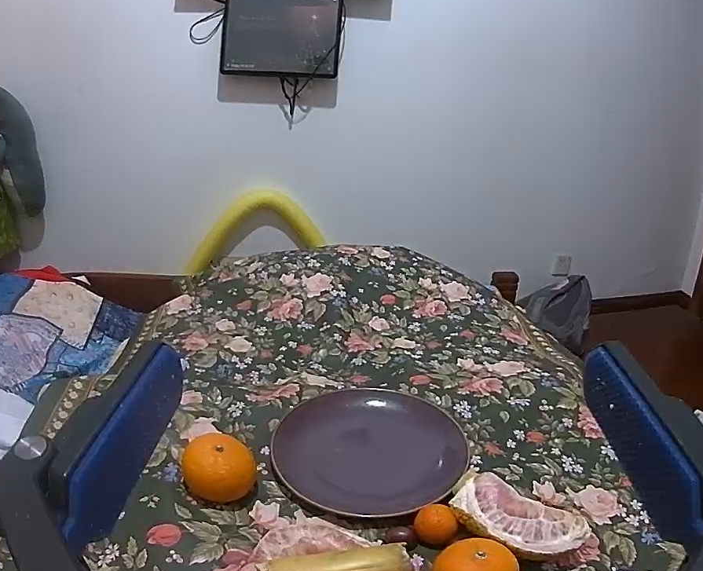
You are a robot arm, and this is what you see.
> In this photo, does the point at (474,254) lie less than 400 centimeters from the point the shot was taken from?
Yes.
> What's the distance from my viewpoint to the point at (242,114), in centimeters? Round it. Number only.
155
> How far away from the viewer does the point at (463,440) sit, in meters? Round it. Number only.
0.47
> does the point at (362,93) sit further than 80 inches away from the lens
No.
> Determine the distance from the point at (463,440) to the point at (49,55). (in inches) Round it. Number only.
70
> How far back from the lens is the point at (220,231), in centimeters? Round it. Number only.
166
